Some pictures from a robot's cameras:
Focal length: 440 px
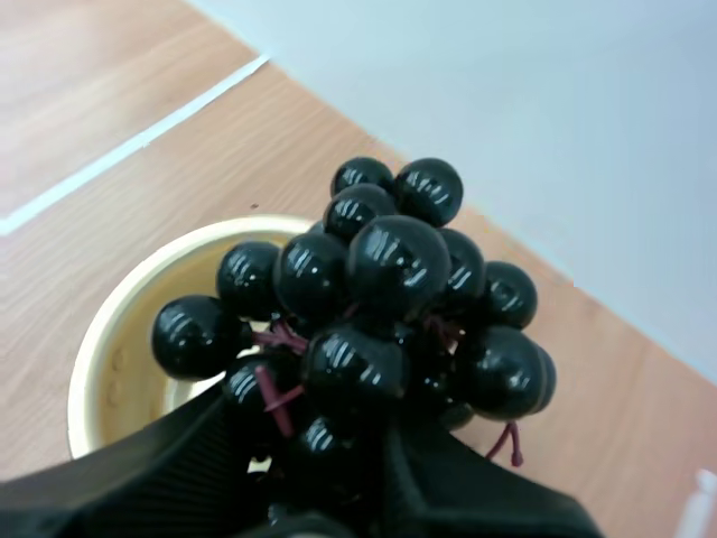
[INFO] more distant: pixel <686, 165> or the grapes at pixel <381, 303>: pixel <686, 165>
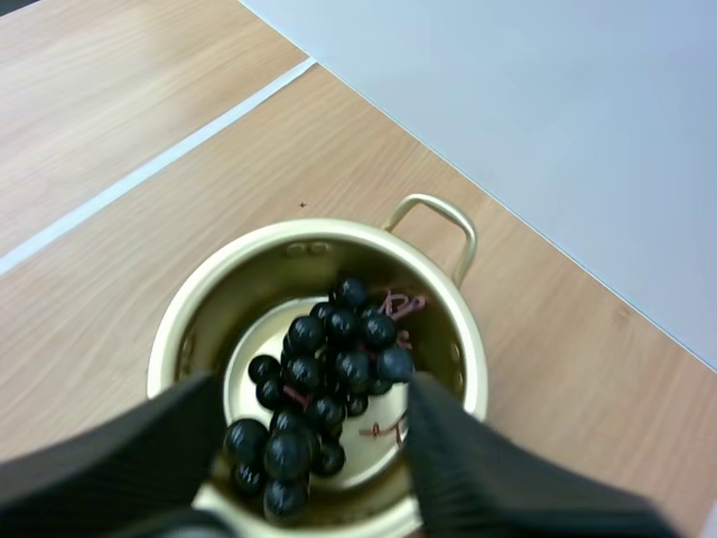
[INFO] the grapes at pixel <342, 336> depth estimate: 0.227 m
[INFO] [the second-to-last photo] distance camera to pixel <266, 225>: 0.211 m
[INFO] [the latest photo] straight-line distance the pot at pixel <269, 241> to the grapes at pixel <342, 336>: 0.067 m
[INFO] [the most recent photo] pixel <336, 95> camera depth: 0.389 m
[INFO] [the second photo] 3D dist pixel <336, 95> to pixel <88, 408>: 0.308 m
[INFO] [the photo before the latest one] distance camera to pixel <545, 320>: 0.290 m
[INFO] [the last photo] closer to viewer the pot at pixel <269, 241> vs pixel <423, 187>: the pot at pixel <269, 241>
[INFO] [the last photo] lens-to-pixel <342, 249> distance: 0.250 m
